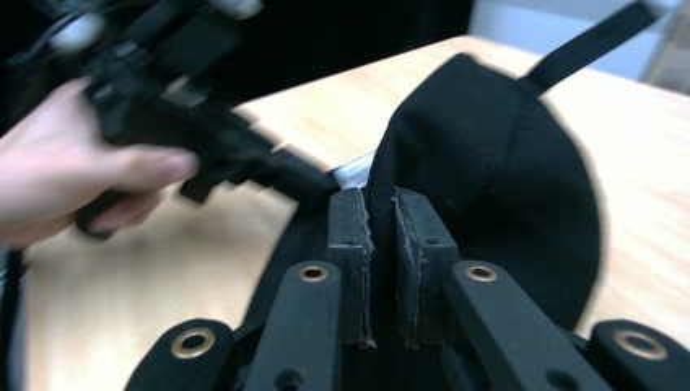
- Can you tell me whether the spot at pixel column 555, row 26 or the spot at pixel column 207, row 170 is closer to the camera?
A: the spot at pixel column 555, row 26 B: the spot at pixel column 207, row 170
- B
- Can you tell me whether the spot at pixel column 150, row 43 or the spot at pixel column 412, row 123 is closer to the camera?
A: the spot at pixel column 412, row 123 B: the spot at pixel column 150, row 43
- A
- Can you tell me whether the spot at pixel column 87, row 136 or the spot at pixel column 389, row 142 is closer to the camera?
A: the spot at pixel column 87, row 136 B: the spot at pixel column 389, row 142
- B
